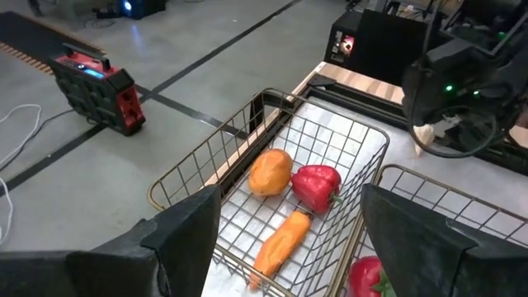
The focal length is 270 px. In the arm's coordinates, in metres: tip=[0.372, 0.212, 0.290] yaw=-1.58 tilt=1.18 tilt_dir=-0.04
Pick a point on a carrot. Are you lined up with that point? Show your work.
Carrot: at (279, 246)
Going straight down, the gripper lands: below the picture
Gap right in the picture ≈ 0.025 m
Gap up in the picture ≈ 0.108 m
Picture right, in the arm's axes = (cos(yaw), sin(yaw)) = (cos(-1.58), sin(-1.58)) = (-0.009, -1.000)
Picture up, in the arm's axes = (-sin(yaw), cos(yaw)) = (1.000, -0.009)
Move = gap right × picture right + gap up × picture up = 0.025 × (-0.009, -1.000) + 0.108 × (1.000, -0.009) = (0.108, -0.026) m
Goal = tip + move = (0.372, 0.212) + (0.108, -0.026) = (0.480, 0.186) m
Distance to move = √(0.108² + (-0.026)²) = 0.111 m
Lined up (within 0.02 m)? 0.111 ≥ 0.02, so no
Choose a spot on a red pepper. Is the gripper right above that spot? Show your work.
Red pepper: at (316, 181)
Going straight down, the gripper lands: below the picture
Gap right in the picture ≈ 0.082 m
Gap up in the picture ≈ 0.202 m
Picture right, in the arm's axes = (cos(yaw), sin(yaw)) = (cos(-1.58), sin(-1.58)) = (-0.009, -1.000)
Picture up, in the arm's axes = (-sin(yaw), cos(yaw)) = (1.000, -0.009)
Move = gap right × picture right + gap up × picture up = 0.082 × (-0.009, -1.000) + 0.202 × (1.000, -0.009) = (0.201, -0.084) m
Goal = tip + move = (0.372, 0.212) + (0.201, -0.084) = (0.573, 0.128) m
Distance to move = √(0.201² + (-0.084)²) = 0.218 m
Lined up (within 0.02 m)? 0.218 ≥ 0.02, so no
